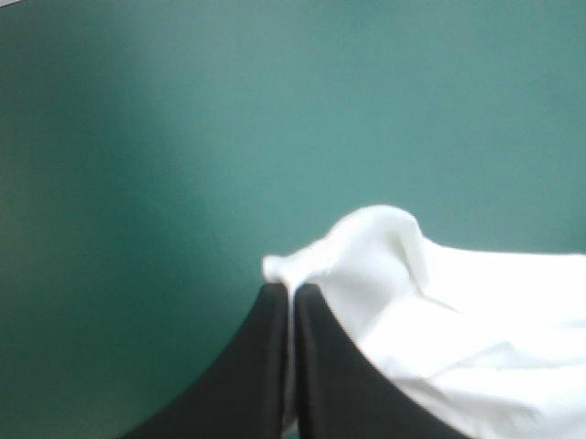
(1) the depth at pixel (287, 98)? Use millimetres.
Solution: 399 millimetres
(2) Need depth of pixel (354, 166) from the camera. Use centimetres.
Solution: 38.1 centimetres
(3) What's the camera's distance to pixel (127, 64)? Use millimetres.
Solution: 406 millimetres
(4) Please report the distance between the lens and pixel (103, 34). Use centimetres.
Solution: 41.5 centimetres
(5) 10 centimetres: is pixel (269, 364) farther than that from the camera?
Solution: No
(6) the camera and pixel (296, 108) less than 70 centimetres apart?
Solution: Yes
